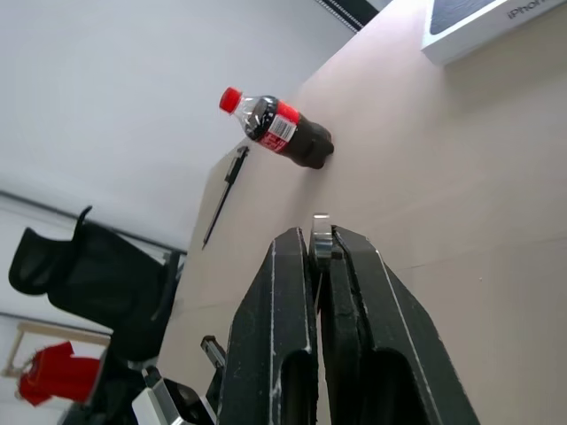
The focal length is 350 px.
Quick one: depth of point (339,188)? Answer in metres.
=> approximately 0.413 m
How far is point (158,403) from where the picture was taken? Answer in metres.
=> approximately 0.225 m
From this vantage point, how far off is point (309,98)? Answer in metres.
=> approximately 0.563 m
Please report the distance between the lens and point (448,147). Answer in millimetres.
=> approximately 298 mm
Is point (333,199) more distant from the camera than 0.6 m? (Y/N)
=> N
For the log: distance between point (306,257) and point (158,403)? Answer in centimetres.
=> approximately 20.4 cm
